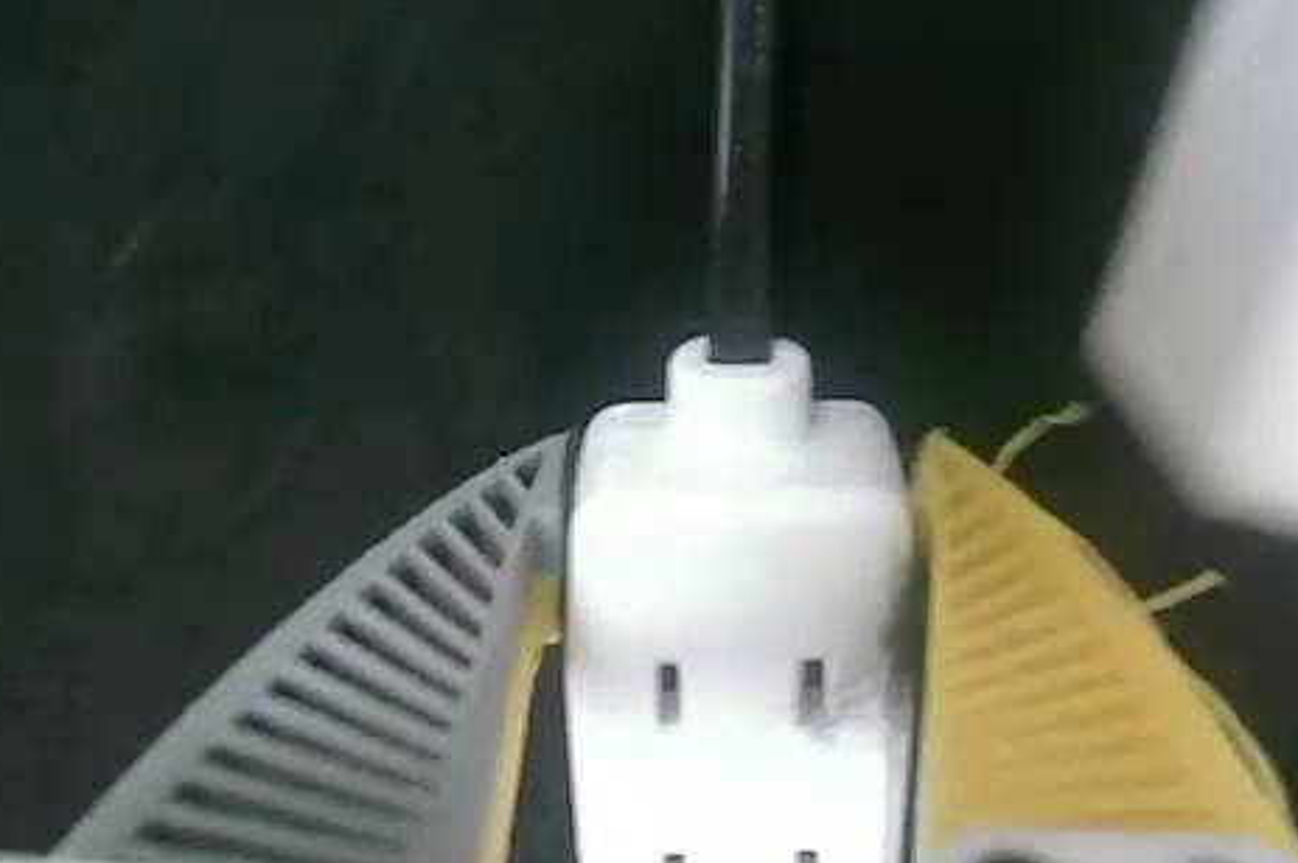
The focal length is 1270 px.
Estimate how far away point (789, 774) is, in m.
0.116
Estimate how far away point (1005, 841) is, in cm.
7.6
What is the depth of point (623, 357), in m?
0.120
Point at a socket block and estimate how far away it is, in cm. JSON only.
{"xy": [735, 673], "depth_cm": 11.1}
